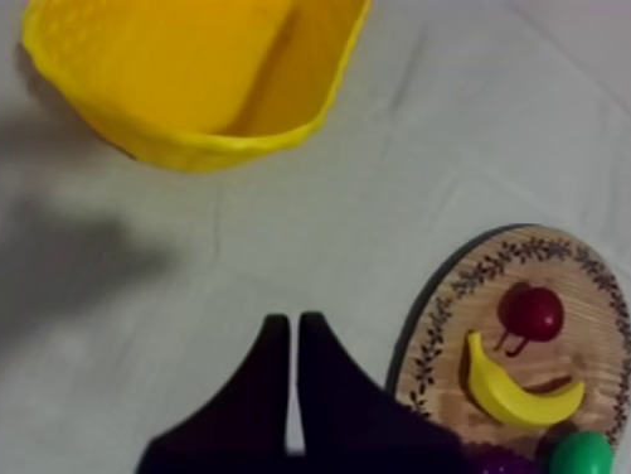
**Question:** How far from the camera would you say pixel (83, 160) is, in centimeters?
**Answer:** Somewhere near 34.2 cm.

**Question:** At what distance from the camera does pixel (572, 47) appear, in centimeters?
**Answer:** That's 51.2 cm.

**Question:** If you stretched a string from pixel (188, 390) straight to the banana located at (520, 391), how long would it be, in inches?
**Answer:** I get 11.1 in.

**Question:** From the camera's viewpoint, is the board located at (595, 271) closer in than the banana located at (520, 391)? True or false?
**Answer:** False.

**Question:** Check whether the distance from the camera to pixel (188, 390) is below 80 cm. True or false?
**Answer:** True.

